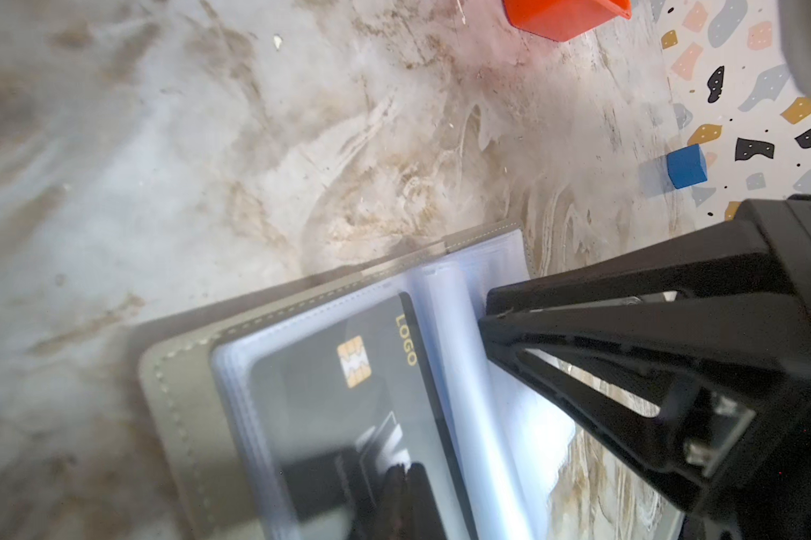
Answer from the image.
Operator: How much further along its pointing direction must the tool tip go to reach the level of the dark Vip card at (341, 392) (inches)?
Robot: 0.4
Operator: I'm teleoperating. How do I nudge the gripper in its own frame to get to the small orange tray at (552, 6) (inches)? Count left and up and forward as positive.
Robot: -3.2, +4.9, +6.7
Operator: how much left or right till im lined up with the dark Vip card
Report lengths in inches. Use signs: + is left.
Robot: +0.6
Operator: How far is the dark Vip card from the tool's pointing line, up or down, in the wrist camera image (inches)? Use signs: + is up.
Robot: +0.9
